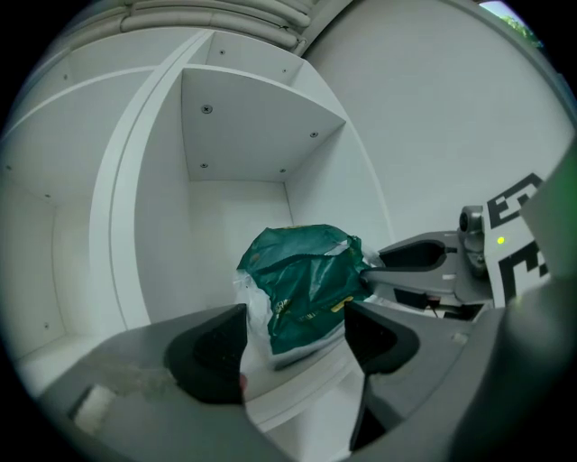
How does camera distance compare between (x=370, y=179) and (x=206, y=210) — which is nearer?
(x=370, y=179)

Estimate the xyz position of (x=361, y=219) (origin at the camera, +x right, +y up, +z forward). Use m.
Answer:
(0.115, 0.022, 0.208)

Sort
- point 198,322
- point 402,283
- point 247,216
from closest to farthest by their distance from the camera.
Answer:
1. point 198,322
2. point 402,283
3. point 247,216

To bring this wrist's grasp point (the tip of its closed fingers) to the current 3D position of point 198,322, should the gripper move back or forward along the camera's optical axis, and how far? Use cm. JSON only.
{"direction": "back", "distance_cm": 6.3}

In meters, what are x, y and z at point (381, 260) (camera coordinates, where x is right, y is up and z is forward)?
(0.115, -0.035, 0.154)

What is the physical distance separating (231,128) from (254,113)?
44mm

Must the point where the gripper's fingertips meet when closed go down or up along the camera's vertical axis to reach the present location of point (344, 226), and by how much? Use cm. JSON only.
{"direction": "up", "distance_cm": 6.7}

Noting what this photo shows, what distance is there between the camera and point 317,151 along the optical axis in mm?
260

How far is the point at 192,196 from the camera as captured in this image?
0.249 metres

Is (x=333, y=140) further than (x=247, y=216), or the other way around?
(x=247, y=216)

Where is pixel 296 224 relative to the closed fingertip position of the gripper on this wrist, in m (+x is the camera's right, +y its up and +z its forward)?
(0.004, 0.077, 0.249)

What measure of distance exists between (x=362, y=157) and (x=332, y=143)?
2.89 inches

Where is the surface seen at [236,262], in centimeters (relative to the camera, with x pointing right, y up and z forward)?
(-11.8, -6.2, 27.9)

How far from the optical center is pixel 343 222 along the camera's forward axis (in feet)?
0.788

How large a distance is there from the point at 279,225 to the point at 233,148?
206mm

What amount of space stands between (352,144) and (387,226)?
5.73 inches

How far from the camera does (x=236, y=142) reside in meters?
0.200

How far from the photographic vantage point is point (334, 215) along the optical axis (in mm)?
253

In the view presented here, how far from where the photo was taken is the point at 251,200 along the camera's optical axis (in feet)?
1.057

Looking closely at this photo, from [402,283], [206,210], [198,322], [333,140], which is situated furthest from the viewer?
[206,210]

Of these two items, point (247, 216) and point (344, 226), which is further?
point (247, 216)

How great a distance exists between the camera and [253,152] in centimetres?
23.8

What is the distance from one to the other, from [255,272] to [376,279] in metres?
0.114

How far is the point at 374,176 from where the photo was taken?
0.621ft

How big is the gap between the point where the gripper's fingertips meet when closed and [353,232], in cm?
16.1

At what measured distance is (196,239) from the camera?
0.243m

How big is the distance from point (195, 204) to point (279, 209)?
0.203 m
